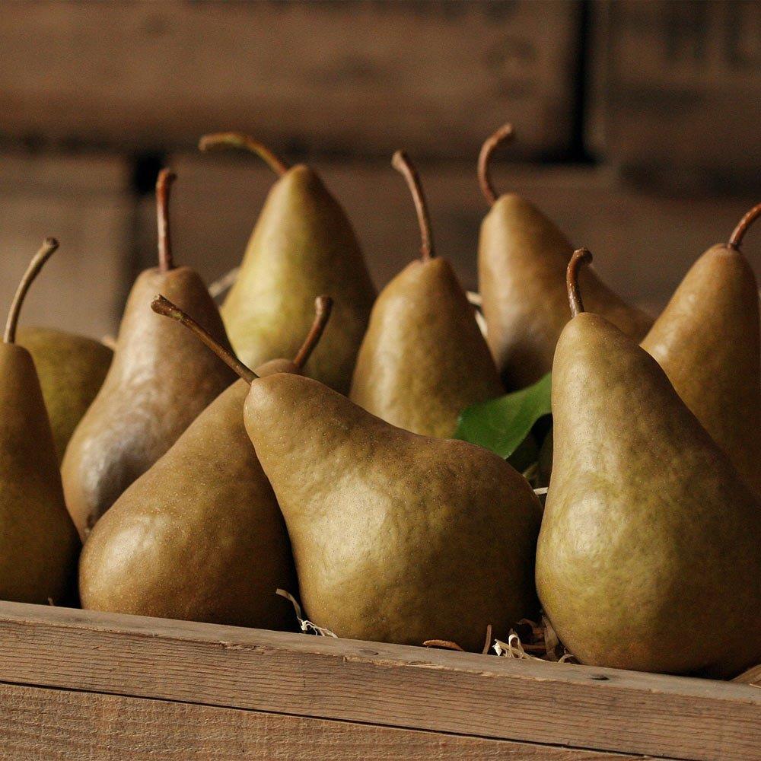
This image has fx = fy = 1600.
I want to know how far the green leaf is from the camera. 21 in from the camera.
Say how far the green pear @ 143,386 is from the pear @ 391,517. My estimate is 5 in.
In person, which is bigger, the curved pear stem @ 418,200 or the green pear @ 143,386? The green pear is larger.
Tell me the distance between the green leaf @ 506,418 and the curved pear stem @ 418,200. 4 in
What's the distance from my viewpoint to the curved pear stem @ 418,200? Depth: 22 in.
